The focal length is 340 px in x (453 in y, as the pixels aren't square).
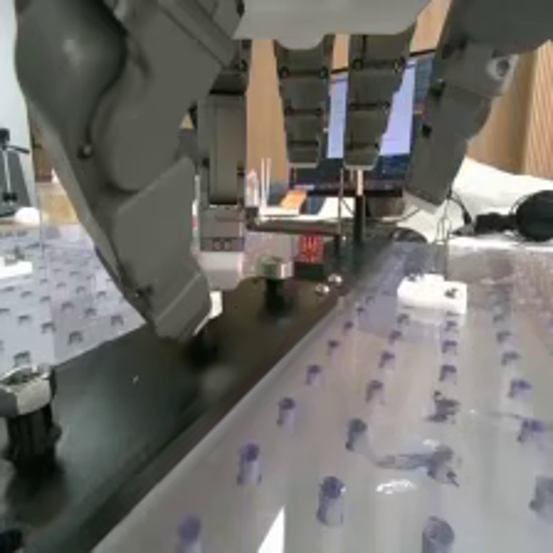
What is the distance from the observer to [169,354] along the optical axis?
13.7 cm

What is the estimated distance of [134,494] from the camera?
0.265ft

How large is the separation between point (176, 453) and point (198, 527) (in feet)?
0.064

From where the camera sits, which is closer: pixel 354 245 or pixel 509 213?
pixel 354 245

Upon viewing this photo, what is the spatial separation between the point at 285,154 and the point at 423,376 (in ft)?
9.949

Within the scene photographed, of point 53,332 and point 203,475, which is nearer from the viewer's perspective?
point 203,475

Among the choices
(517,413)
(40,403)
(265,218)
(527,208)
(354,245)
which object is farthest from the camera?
(265,218)

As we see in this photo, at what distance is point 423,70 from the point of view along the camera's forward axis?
3.214 ft

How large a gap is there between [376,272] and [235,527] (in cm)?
22.5

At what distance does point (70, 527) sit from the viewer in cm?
6.9

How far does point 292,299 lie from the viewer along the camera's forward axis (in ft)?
0.651

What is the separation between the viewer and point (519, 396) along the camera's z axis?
0.120 m

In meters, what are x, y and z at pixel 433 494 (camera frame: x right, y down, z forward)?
(0.038, 0.041, 0.083)

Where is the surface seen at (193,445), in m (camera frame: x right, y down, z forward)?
(-0.025, 0.037, 0.099)

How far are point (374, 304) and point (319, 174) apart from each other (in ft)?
3.303

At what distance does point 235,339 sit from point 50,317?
4.92 inches

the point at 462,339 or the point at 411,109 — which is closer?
the point at 462,339

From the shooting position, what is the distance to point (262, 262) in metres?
0.202

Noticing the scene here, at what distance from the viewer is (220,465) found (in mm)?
94

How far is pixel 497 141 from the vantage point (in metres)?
2.308

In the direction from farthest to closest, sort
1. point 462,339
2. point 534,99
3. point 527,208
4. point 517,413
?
point 534,99 > point 527,208 > point 462,339 > point 517,413

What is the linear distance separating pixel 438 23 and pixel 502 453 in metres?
2.859

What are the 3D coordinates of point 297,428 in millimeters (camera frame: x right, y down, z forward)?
(6, 37, 108)
